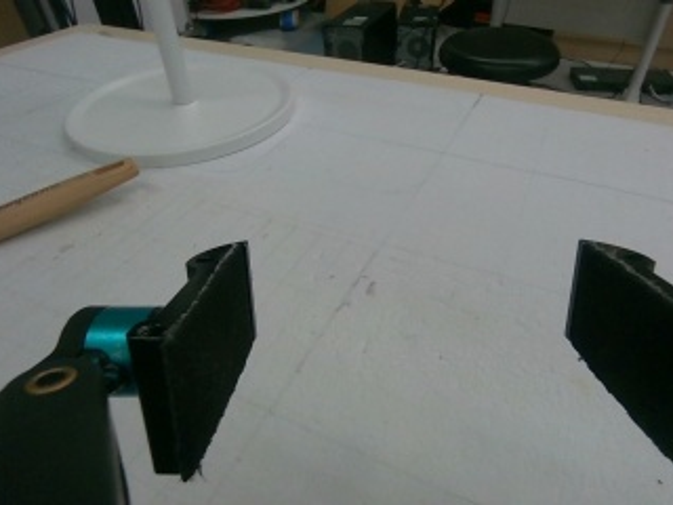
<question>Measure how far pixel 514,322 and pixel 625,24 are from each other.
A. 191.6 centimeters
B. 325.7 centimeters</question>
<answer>A. 191.6 centimeters</answer>
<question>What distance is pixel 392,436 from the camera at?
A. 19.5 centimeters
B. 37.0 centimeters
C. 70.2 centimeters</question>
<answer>A. 19.5 centimeters</answer>
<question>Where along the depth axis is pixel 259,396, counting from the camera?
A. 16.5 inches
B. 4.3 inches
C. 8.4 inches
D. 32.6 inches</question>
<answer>C. 8.4 inches</answer>
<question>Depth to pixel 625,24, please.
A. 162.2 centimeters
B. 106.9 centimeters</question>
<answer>A. 162.2 centimeters</answer>
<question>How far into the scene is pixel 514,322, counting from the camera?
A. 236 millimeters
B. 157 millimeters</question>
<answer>A. 236 millimeters</answer>
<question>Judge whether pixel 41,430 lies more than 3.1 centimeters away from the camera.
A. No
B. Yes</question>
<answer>B. Yes</answer>
